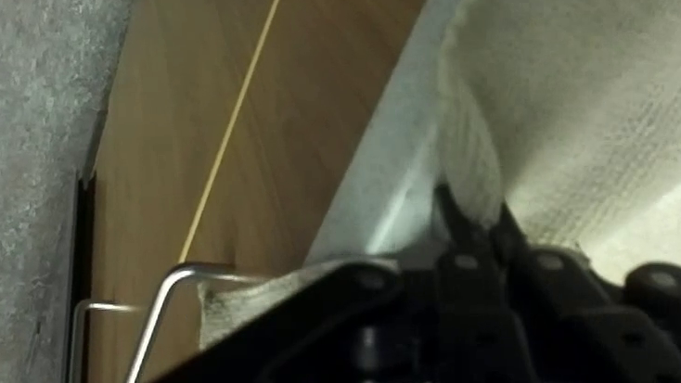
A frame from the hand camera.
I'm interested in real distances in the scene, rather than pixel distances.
Length of the straight line joining pixel (447, 292) and pixel (366, 374)? Tell me briefly.
Answer:
Around 0.9 in, point to point.
the depth at pixel (539, 119)? Tell me briefly.
Answer:
Close to 6.6 in.
How distant is pixel (609, 285) from pixel (539, 119)? Answer in a sentence.
Answer:
The distance is about 2.0 in.
Please compare pixel (447, 292) and pixel (330, 42) and say which is nearer to the camera. Tell me briefly.
Answer:
Pixel (447, 292), it seems.
Estimate depth: pixel (644, 270). Answer in a sentence.
Answer:
I'd say 4.9 in.
At what distance from the camera does pixel (609, 285) appear? Answer in a sentence.
Answer:
I'd estimate 5.2 in.
